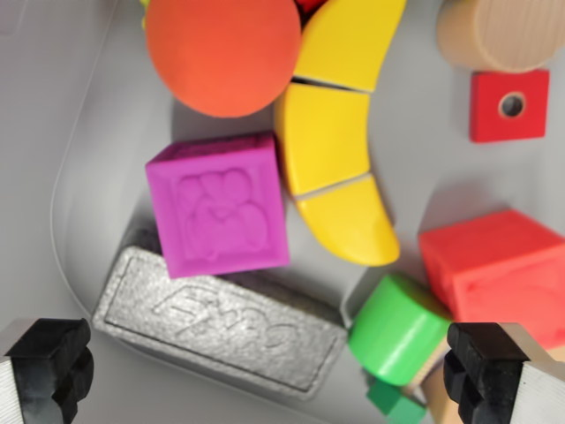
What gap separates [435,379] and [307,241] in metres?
0.12

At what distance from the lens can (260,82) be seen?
0.17m

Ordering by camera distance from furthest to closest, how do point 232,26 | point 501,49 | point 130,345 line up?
point 130,345, point 501,49, point 232,26

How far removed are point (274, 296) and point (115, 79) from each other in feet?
0.44

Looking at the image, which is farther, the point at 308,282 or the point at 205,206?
the point at 308,282

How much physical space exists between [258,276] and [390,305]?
0.239 ft

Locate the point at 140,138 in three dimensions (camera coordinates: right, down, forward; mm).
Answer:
(-76, -38, 230)

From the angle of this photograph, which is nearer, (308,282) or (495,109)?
(495,109)

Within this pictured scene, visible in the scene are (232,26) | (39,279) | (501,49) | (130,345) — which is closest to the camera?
(232,26)

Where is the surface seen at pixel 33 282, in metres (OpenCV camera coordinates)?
(-0.123, 0.033, 0.217)

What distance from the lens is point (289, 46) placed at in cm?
16.8

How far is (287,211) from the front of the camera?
246 mm

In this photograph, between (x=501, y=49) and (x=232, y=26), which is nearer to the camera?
(x=232, y=26)

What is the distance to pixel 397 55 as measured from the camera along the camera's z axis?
223 millimetres

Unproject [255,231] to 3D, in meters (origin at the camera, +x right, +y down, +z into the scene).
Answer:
(-0.014, 0.008, 0.195)

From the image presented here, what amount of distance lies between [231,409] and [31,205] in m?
0.15

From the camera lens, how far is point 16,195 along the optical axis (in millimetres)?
197

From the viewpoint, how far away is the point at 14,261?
205 mm

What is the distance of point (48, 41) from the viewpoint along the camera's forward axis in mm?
170

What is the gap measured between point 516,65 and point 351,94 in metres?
0.07

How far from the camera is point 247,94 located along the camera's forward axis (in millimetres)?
169

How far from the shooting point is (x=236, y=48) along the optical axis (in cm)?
15.7

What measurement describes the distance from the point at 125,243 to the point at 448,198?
0.566ft
